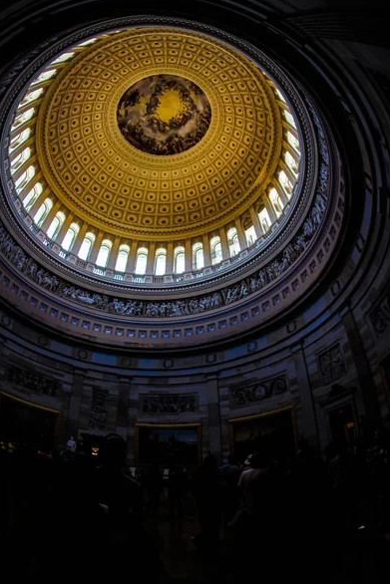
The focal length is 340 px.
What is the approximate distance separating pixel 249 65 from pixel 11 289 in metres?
21.7

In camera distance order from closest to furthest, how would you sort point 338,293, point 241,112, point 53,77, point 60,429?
point 338,293, point 60,429, point 53,77, point 241,112

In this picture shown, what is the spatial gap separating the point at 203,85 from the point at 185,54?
251 cm

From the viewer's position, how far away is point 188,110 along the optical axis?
2881cm

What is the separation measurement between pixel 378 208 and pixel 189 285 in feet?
50.1

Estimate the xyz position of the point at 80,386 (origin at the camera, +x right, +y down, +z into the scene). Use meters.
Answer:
(-7.01, 5.77, 20.72)

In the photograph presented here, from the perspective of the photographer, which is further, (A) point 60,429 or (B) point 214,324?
(B) point 214,324

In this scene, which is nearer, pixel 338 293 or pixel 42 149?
pixel 338 293

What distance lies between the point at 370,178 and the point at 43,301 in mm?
19302

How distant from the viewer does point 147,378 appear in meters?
22.4

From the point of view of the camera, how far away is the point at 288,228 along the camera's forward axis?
21.3 metres

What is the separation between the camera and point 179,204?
3123 centimetres

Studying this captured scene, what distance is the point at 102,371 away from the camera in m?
21.8

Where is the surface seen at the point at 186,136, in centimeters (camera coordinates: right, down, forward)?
(-79, -1365, 2989)

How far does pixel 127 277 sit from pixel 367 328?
1827 centimetres

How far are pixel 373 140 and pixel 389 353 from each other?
23.2 feet

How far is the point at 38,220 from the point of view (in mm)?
24843

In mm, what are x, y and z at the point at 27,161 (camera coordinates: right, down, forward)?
(-11989, -9300, 24396)

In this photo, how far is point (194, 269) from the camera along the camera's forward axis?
2753 centimetres

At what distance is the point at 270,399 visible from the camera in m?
18.6

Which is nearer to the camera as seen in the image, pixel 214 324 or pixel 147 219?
pixel 214 324

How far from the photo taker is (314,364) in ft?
55.4

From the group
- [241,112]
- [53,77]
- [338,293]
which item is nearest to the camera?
[338,293]
